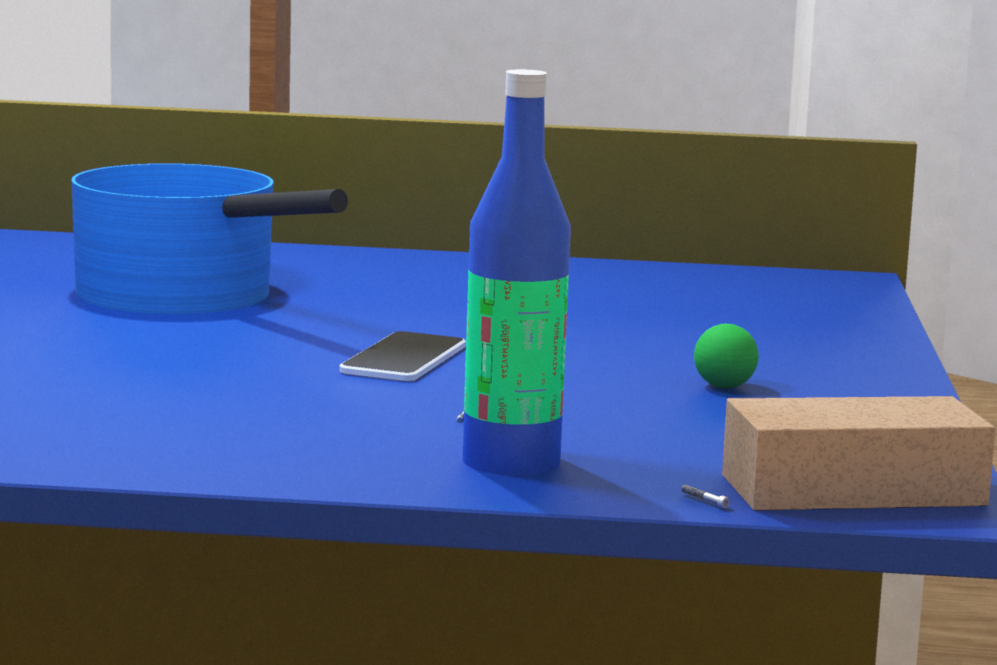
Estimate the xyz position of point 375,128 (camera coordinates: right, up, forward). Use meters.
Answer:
(-0.137, 0.227, 2.478)

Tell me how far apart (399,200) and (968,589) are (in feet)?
5.594

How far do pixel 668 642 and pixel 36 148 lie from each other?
92.4 centimetres

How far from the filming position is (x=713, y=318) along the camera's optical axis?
222.4cm

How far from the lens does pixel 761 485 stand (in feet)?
5.294

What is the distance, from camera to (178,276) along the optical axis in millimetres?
2150

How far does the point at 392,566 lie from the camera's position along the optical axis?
259.6cm

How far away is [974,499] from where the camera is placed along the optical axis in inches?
64.75

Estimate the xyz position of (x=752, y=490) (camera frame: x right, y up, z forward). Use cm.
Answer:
(18.5, -11.6, 162.0)

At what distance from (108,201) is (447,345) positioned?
0.372m

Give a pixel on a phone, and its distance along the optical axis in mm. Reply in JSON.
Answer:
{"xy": [403, 356], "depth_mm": 1993}

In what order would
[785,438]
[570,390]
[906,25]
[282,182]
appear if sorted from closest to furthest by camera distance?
1. [785,438]
2. [570,390]
3. [282,182]
4. [906,25]

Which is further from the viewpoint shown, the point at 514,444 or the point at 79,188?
the point at 79,188

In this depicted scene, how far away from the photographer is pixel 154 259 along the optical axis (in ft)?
7.033

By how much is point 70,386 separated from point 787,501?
25.07 inches

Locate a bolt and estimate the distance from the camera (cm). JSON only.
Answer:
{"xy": [706, 496], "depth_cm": 162.7}

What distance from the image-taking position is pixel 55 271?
91.61 inches

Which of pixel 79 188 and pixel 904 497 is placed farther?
pixel 79 188

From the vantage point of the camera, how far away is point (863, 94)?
119.07 inches
